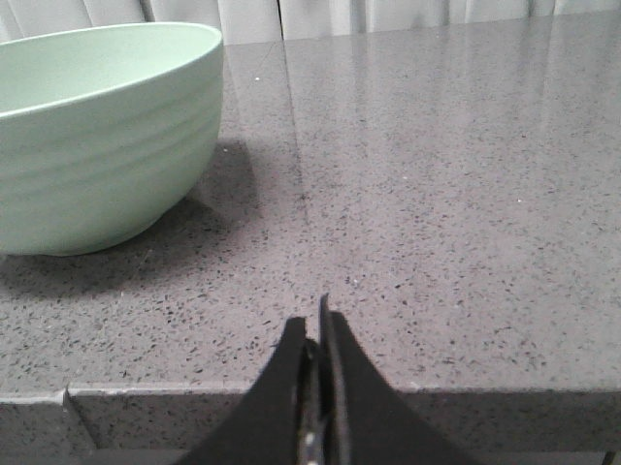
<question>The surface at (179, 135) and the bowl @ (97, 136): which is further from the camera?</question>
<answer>surface at (179, 135)</answer>
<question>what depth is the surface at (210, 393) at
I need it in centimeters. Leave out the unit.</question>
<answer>18.6</answer>
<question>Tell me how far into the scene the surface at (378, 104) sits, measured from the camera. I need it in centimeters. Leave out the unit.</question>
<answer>44.5</answer>
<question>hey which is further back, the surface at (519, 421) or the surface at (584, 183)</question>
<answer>surface at (584, 183)</answer>
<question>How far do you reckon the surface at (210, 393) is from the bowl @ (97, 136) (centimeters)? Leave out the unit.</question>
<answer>11.4</answer>
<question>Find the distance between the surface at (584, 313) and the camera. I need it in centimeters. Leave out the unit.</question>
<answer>20.1</answer>
